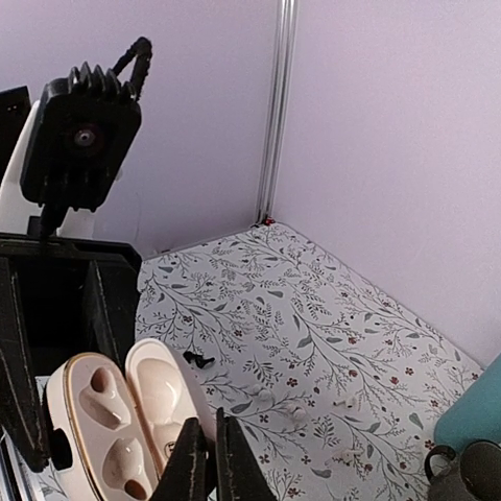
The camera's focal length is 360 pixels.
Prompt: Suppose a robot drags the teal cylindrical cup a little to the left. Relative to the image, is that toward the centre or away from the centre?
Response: toward the centre

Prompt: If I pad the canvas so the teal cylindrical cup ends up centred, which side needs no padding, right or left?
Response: left

